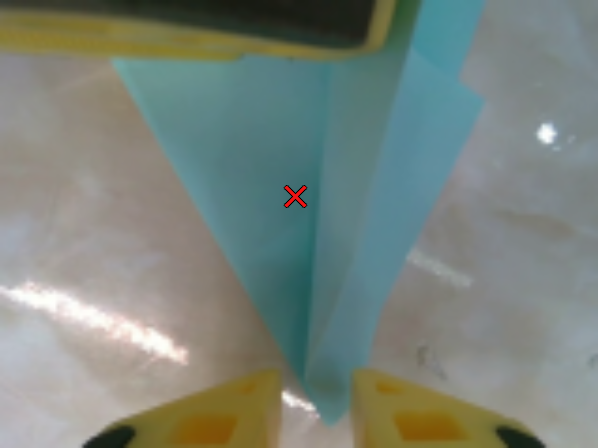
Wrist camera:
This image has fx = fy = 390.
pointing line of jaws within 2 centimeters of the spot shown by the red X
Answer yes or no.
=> No.
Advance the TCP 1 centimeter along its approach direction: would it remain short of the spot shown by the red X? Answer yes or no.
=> Yes.
